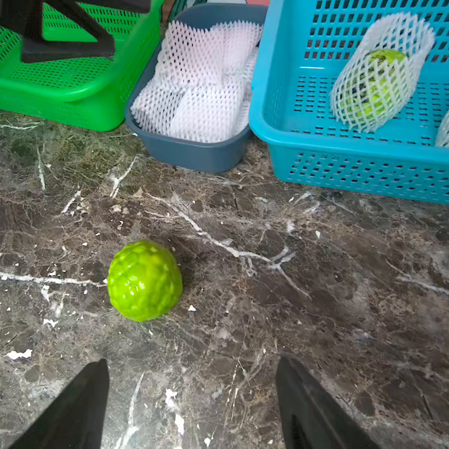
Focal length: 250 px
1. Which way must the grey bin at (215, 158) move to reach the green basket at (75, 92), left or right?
left
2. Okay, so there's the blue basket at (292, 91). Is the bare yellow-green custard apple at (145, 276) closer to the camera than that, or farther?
closer
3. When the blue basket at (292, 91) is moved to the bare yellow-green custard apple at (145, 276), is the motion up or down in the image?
down
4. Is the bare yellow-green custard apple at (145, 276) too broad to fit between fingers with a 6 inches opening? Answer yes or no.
no
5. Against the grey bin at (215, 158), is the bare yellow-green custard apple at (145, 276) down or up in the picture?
down
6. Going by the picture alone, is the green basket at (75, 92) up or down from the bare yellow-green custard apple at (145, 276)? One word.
up
